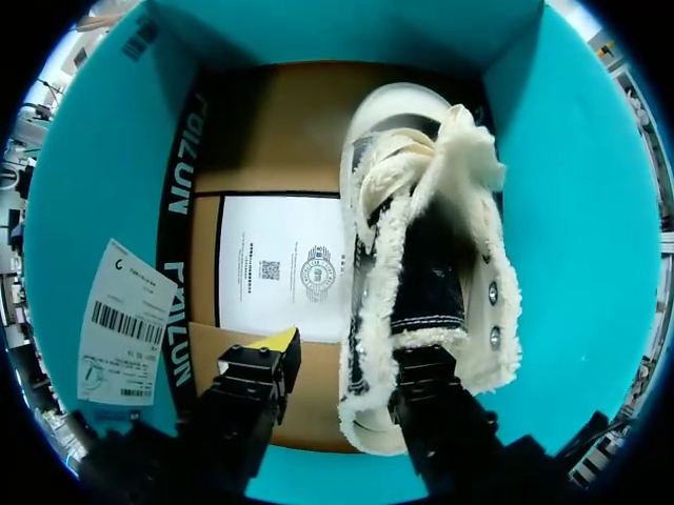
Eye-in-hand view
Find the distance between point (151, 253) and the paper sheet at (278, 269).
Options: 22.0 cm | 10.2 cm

10.2 cm

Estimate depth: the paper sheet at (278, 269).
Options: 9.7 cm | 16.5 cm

16.5 cm

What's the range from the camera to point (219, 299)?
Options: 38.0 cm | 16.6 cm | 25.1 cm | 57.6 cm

16.6 cm

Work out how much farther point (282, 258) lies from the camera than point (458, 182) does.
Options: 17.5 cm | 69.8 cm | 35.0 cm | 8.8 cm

8.8 cm

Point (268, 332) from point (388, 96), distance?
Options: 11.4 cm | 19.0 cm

19.0 cm

